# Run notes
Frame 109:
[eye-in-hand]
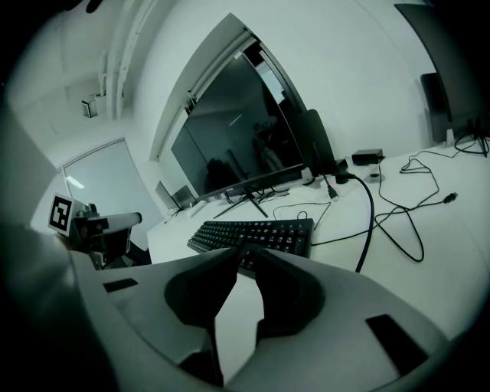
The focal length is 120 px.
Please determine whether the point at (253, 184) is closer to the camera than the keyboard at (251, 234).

No.

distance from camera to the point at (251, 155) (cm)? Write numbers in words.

Thirty-five centimetres.

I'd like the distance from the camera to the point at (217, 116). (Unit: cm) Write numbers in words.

Thirty-three centimetres.

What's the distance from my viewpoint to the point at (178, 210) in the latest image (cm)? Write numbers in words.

One hundred fifty-one centimetres.

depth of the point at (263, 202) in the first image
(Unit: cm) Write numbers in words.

Forty-seven centimetres.

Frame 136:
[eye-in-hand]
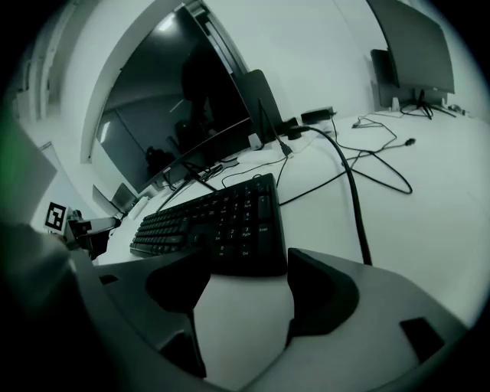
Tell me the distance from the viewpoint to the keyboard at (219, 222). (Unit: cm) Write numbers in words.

Fifteen centimetres.

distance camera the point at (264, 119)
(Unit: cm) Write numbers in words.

Thirty-five centimetres.

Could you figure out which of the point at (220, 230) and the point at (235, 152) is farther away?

The point at (235, 152).

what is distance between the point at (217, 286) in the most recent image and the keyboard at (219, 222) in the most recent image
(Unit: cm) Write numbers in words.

Eight centimetres.

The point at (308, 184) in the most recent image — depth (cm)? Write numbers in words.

Seventeen centimetres.

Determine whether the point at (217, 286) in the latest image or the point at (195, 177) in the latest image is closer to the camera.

The point at (217, 286) in the latest image.

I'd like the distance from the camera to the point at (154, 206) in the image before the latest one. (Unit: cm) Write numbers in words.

One hundred sixty-four centimetres.

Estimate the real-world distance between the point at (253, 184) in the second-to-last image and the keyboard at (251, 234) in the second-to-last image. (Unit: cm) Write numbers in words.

Nineteen centimetres.

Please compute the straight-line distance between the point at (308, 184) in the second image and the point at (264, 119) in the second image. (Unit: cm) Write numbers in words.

Twenty-nine centimetres.

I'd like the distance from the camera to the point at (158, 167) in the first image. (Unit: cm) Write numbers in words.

One hundred seventy-seven centimetres.

